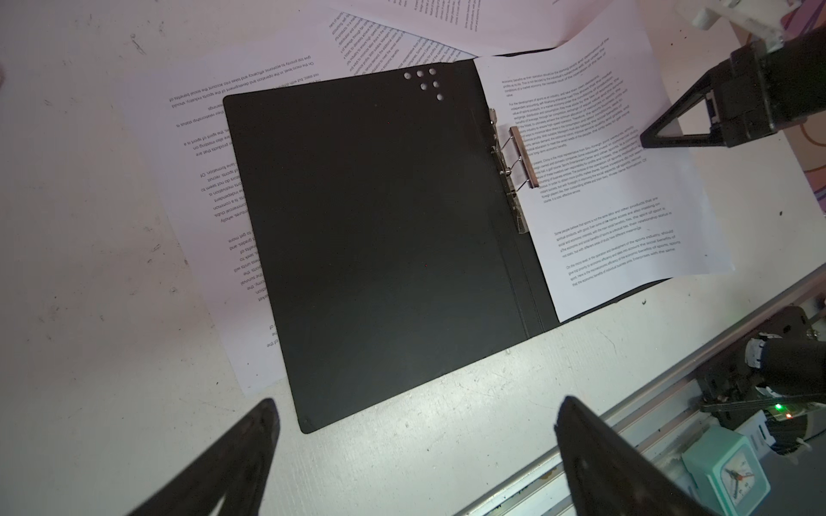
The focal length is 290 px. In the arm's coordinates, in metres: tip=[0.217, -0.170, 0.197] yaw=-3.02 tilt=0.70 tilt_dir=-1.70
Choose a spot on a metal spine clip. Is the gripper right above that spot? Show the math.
Metal spine clip: pixel (520, 156)
Spot straight below the gripper: (371, 354)
Gap right in the picture ~ 0.158 m
Gap up in the picture ~ 0.195 m
Picture right, in the arm's axes = (cos(yaw), sin(yaw)) = (cos(-3.02), sin(-3.02)) = (-0.993, -0.121)
Picture up, in the arm's axes = (-sin(yaw), cos(yaw)) = (0.121, -0.993)
Move = gap right * picture right + gap up * picture up = 0.158 * (-0.993, -0.121) + 0.195 * (0.121, -0.993) = (-0.133, -0.213) m
New position = tip + move = (0.217, -0.170) + (-0.133, -0.213) = (0.084, -0.383) m
Length of the move = sqrt((-0.133)**2 + (-0.213)**2) = 0.251 m
Lined up (within 0.02 m)? 0.251 >= 0.02, so no
